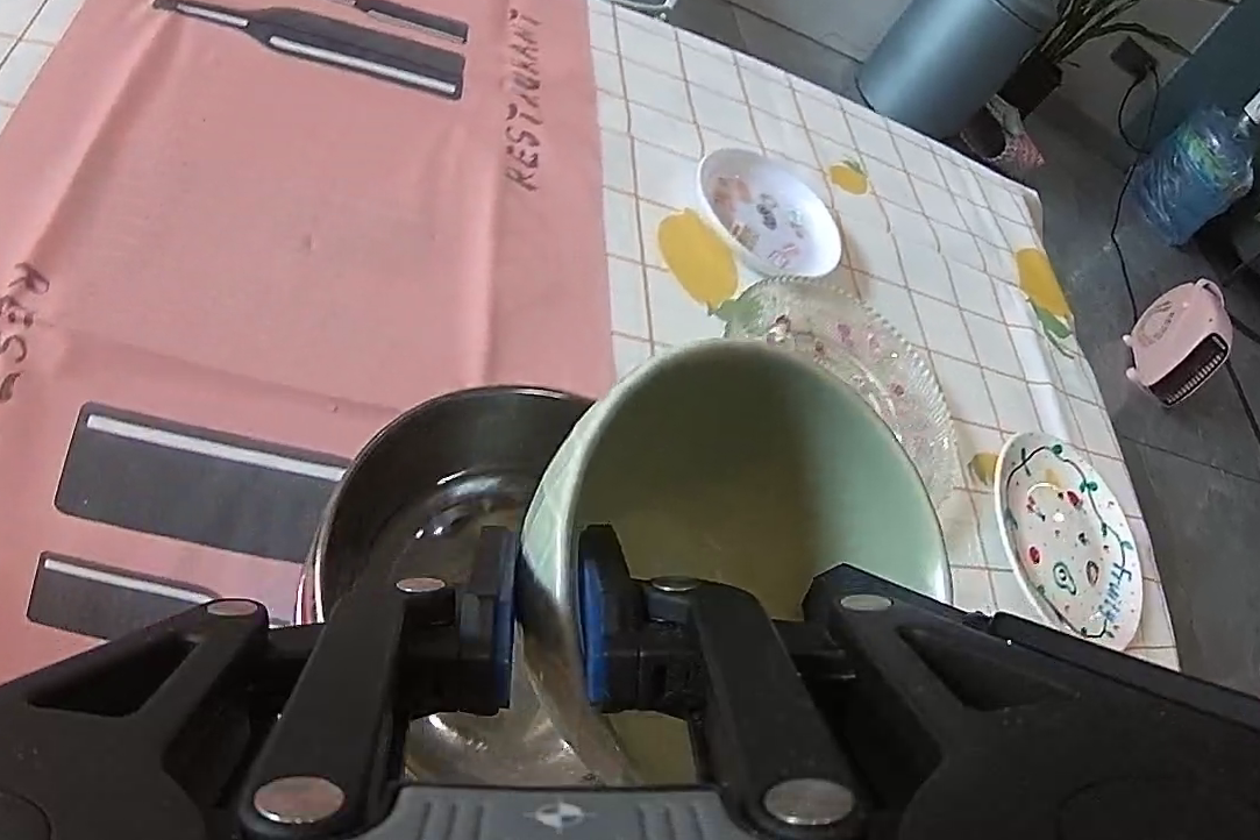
1. Depth reading at the grey bin? A rough figure will do.
It's roughly 136 cm from the lens.
2. With the gripper opened to 20 cm, will the white plate at 756,201 fit between the fingers? Reply YES or NO.
YES
3. Of the steel bowl at 458,464 and the green bowl at 730,464, which lies nearer to the camera?
The green bowl, I think.
4. What's the camera depth reading for the white plate at 756,201? A rough figure will do.
I'd estimate 49 cm.
